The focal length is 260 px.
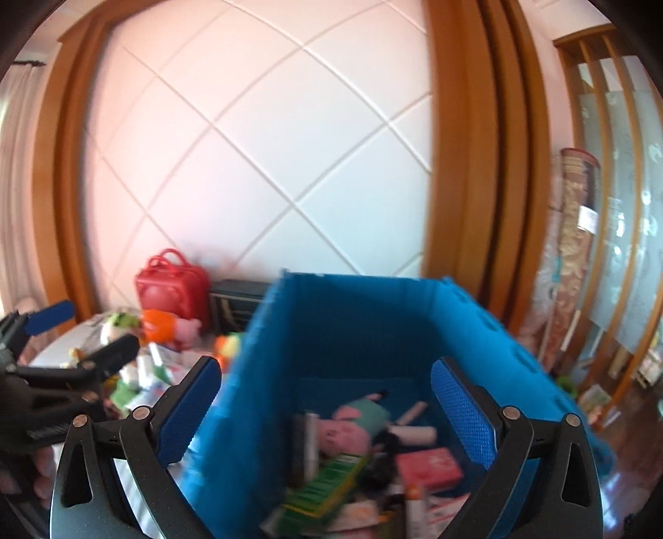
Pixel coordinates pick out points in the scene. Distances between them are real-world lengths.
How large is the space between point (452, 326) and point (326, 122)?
698mm

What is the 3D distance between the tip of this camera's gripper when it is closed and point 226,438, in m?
0.149

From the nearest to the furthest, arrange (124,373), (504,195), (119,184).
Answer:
(124,373) → (504,195) → (119,184)

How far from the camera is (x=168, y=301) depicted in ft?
2.306

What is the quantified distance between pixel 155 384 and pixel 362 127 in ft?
2.997

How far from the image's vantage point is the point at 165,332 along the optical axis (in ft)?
1.945

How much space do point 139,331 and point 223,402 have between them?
0.588 meters

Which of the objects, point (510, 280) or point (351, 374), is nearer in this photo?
point (351, 374)

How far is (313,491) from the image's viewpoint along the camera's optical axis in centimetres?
25.9

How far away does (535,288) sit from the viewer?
736 mm

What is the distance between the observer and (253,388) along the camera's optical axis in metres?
0.283

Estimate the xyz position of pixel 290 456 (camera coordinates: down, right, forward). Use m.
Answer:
(0.337, -0.070, 0.409)

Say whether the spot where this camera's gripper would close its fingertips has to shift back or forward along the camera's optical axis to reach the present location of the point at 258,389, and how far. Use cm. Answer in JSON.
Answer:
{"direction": "forward", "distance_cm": 17.2}

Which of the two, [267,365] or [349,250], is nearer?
[267,365]

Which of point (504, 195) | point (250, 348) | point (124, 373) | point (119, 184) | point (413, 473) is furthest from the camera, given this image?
point (119, 184)

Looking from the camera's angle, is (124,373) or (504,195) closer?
(124,373)

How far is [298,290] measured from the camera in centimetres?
58.7

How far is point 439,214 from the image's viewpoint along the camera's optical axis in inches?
27.71

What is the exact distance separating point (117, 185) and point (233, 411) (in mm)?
1072

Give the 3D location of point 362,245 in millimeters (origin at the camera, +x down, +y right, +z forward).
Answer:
(-125, 121, 848)

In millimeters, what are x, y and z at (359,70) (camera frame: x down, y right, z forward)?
(-706, 109, 629)

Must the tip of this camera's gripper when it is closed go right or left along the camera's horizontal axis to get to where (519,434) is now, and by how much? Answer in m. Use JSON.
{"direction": "right", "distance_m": 0.058}

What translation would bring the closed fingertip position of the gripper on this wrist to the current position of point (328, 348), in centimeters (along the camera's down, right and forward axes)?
(12.8, 0.3, 49.7)

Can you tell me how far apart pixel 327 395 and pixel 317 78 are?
952mm

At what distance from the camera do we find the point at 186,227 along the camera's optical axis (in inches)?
32.08

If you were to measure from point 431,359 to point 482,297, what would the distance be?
15.65 inches

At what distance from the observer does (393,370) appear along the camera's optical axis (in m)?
0.647
